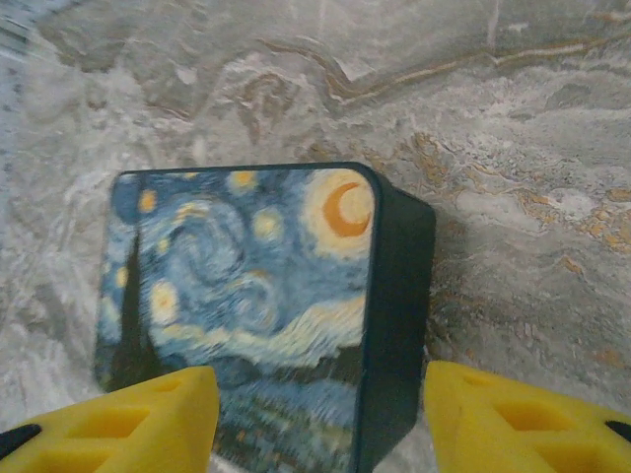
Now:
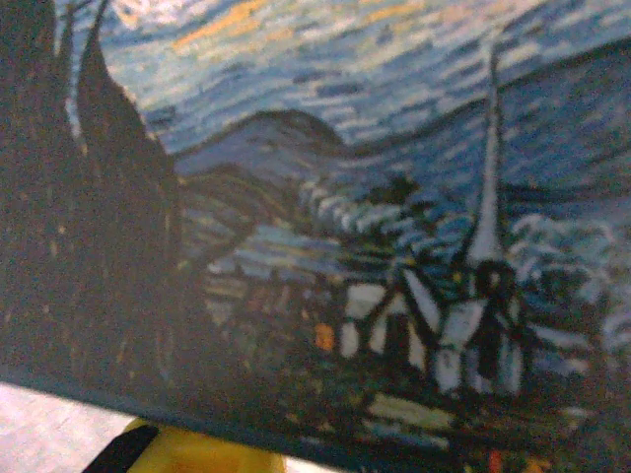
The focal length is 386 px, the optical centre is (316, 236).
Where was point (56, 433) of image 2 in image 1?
out of view
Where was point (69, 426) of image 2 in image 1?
out of view
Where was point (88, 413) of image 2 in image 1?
out of view
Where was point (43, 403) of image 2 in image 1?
out of view
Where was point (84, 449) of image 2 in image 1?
out of view
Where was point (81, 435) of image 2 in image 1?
out of view
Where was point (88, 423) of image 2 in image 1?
out of view
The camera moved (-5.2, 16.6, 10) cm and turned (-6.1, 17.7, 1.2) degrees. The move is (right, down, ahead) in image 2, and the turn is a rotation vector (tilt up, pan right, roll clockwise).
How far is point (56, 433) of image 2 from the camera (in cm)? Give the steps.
Match in image 1: out of view, so can't triangulate
Depth by eye ≈ 15.7 cm
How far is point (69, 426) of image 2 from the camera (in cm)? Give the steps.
Match in image 1: out of view, so can't triangulate
Depth by eye ≈ 15.5 cm
